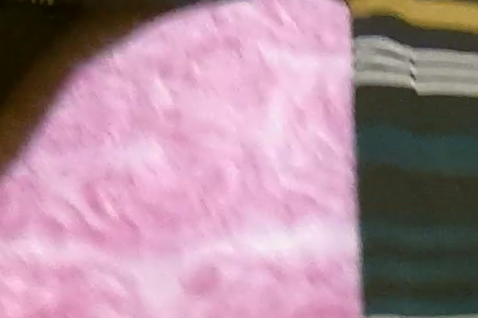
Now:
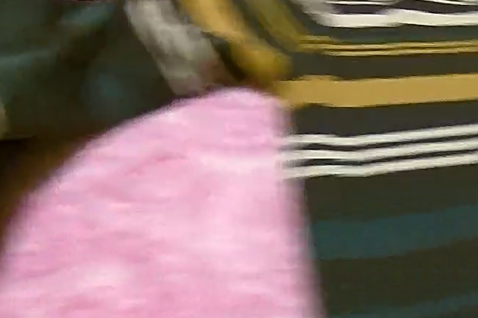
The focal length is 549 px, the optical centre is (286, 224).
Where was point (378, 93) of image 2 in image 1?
[453, 16]
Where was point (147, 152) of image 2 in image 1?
[208, 37]
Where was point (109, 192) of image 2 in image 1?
[163, 72]
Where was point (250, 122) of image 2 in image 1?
[318, 23]
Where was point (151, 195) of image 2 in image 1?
[206, 79]
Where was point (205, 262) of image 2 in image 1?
[253, 152]
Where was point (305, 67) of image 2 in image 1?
out of view
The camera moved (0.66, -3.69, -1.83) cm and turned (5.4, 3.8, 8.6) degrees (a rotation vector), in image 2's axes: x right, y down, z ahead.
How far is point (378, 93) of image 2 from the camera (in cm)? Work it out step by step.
Same point in image 1: (453, 16)
Lens distortion: too large to triangulate
Depth by eye ≈ 45.9 cm
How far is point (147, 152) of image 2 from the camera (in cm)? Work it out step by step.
Same point in image 1: (208, 37)
Lens distortion: too large to triangulate
Depth by eye ≈ 44.1 cm
